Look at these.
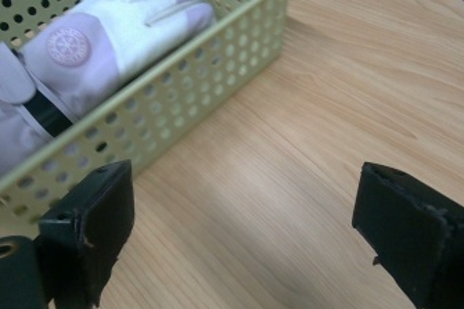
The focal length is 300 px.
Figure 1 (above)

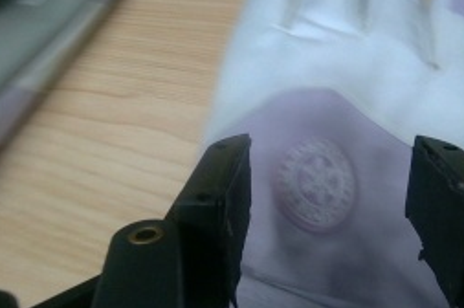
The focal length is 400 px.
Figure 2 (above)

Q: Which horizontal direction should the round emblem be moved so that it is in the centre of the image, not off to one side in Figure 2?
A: left
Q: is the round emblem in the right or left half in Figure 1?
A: left
